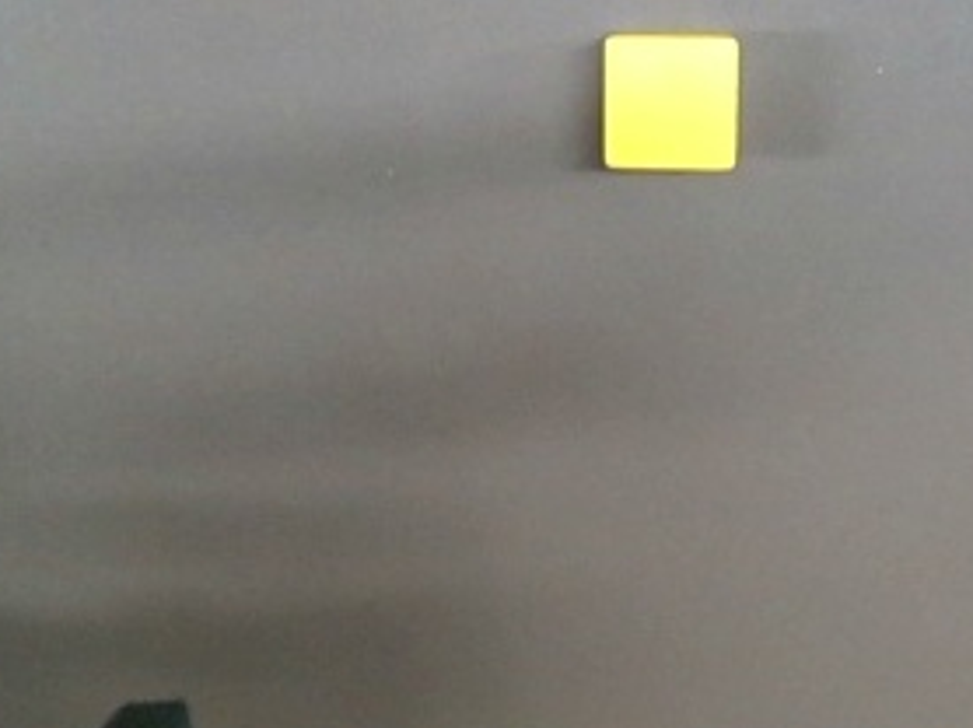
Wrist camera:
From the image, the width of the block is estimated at 53 mm.
